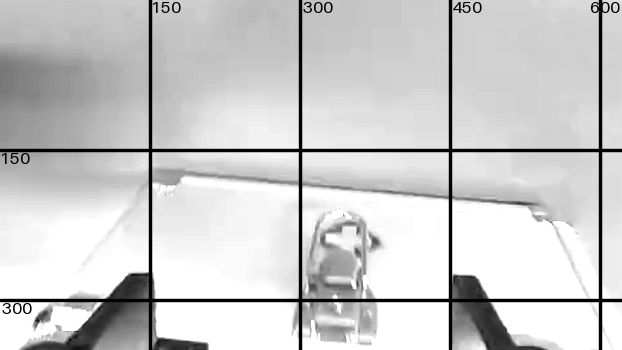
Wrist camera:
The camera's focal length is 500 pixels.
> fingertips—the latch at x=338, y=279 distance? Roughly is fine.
Approx. 6 cm
